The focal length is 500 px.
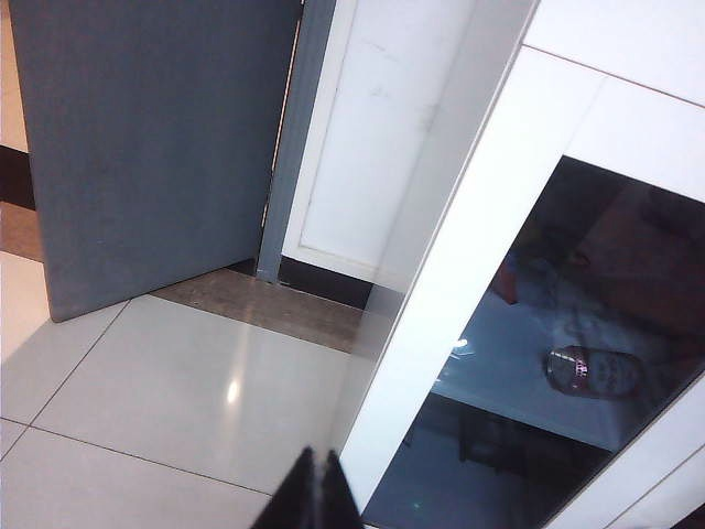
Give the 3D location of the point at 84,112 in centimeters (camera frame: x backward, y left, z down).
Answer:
(-84.4, 46.6, -25.7)

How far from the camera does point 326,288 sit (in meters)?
1.390

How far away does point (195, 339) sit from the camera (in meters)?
1.189

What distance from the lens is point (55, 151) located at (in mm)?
862

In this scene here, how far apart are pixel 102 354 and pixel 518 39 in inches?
41.01

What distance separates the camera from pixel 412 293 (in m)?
0.539

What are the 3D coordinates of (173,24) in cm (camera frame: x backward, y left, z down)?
(-83.4, 31.2, -40.0)

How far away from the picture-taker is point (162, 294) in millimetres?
1274

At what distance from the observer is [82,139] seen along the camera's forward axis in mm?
872

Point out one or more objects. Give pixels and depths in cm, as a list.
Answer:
- can (595, 373): 65.8 cm

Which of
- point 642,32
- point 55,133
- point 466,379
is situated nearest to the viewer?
point 642,32

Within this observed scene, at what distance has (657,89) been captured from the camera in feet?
1.270

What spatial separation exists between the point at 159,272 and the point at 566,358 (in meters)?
0.931

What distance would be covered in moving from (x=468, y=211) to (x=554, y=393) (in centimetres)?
33.7

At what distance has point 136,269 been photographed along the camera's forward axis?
1.149 m

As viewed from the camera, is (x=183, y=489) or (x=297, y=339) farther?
(x=297, y=339)

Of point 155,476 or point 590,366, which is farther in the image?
point 155,476

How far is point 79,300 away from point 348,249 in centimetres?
62.4
